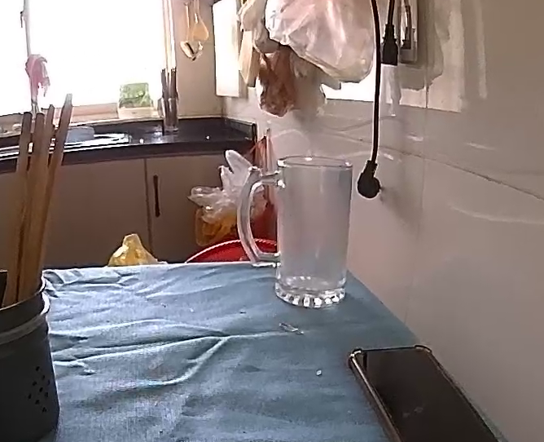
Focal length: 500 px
Pixel (286, 95) or pixel (36, 132), farther from camera? Reply in plain English.
Pixel (286, 95) is deeper.
Camera-to-pixel (158, 398) range in meters? No need to be exact. Reply in plain English.
It's 0.35 metres away.
How far back from the lens is pixel (97, 397) in meters? No need to be exact. Reply in plain English.
Its depth is about 0.34 metres.
